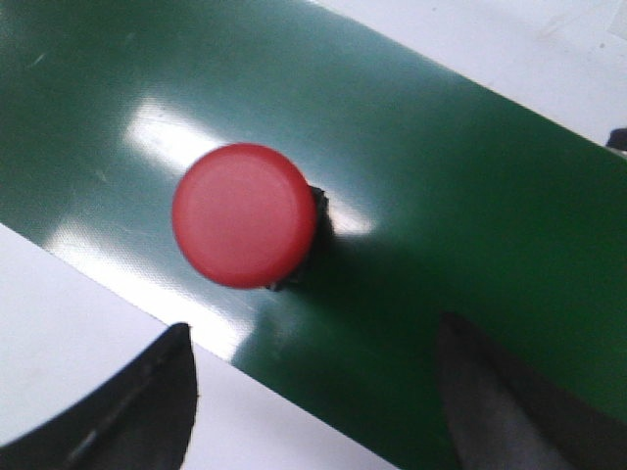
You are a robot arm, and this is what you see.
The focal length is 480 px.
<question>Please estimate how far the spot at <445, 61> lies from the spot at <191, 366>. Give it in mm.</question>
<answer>224 mm.</answer>
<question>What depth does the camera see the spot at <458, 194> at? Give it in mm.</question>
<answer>192 mm.</answer>
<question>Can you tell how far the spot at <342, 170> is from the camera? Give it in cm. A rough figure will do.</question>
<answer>20 cm.</answer>
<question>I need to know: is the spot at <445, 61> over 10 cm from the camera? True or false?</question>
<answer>True.</answer>
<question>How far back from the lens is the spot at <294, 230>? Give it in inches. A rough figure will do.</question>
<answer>4 in.</answer>
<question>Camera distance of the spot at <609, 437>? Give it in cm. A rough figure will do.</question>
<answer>7 cm.</answer>
